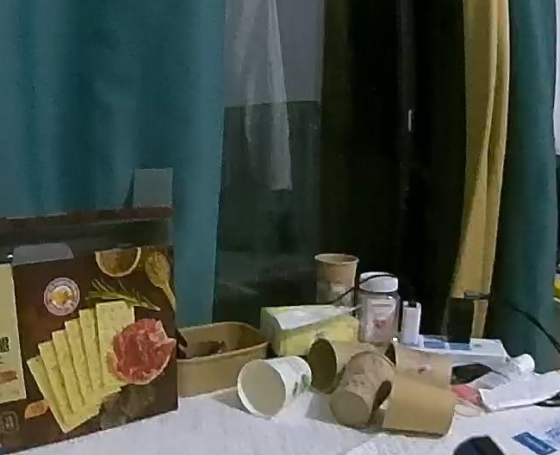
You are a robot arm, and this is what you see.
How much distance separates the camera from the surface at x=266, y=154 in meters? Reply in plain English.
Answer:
1.70 m.
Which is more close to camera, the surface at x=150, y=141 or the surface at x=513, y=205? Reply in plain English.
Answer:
The surface at x=150, y=141 is closer.
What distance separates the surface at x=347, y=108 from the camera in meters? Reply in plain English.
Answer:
I'd say 1.54 m.
